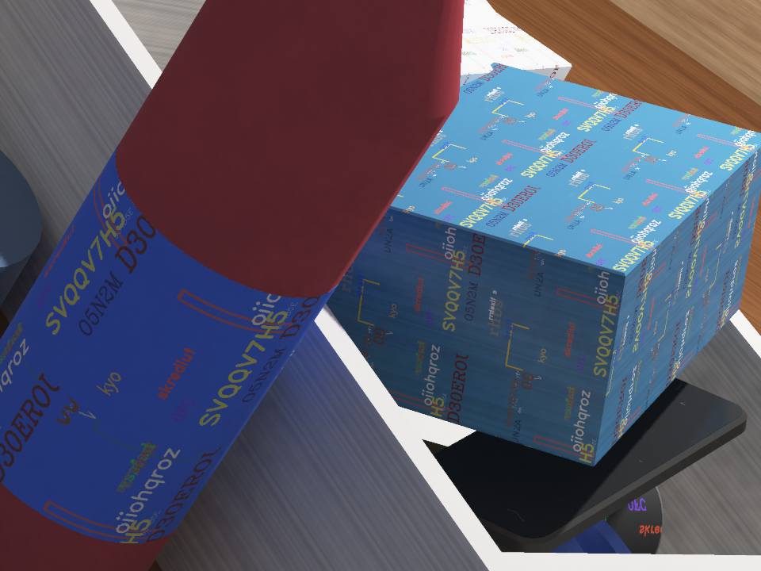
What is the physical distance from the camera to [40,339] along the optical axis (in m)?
1.060

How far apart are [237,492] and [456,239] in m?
0.122

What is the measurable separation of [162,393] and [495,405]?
0.467 feet

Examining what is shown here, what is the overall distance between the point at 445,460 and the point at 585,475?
5.3 centimetres

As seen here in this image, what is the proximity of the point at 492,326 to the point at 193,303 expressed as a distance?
13.7cm

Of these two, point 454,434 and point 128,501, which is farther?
point 454,434

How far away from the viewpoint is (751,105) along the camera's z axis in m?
1.842

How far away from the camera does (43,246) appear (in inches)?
48.11

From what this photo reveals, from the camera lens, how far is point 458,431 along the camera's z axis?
1.349 metres

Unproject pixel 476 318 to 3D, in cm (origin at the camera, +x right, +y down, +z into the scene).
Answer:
(3.4, 1.2, 112.2)

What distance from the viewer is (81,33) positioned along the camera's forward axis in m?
1.214

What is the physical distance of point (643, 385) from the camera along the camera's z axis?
1156mm

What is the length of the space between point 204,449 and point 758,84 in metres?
0.842

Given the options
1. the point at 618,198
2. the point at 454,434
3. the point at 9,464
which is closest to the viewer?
the point at 9,464

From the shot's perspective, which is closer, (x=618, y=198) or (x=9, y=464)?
(x=9, y=464)

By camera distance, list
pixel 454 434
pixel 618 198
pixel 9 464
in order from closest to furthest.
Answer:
pixel 9 464
pixel 618 198
pixel 454 434

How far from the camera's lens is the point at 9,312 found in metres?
1.235

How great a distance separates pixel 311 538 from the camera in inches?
43.31

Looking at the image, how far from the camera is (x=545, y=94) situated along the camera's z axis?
124.4cm

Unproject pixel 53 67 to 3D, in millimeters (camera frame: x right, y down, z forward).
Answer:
(-128, -85, 1225)

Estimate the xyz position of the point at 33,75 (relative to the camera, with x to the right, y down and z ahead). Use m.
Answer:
(-0.137, -0.083, 1.234)

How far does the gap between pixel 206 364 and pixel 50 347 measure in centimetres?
5.5
